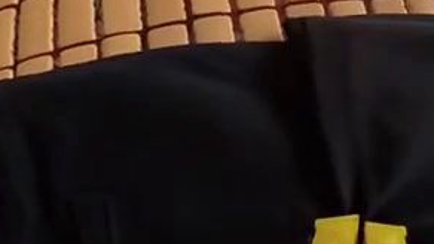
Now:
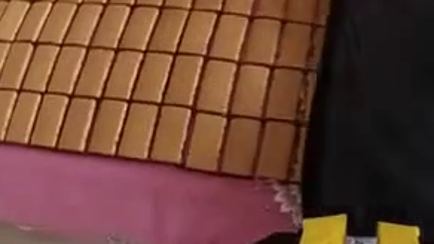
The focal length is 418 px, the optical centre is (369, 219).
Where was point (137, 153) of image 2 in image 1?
out of view
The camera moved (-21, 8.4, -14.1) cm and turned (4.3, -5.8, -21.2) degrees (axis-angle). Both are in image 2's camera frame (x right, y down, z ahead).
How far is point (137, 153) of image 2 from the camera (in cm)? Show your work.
Same point in image 1: out of view, so can't triangulate
Depth ~ 25.3 cm
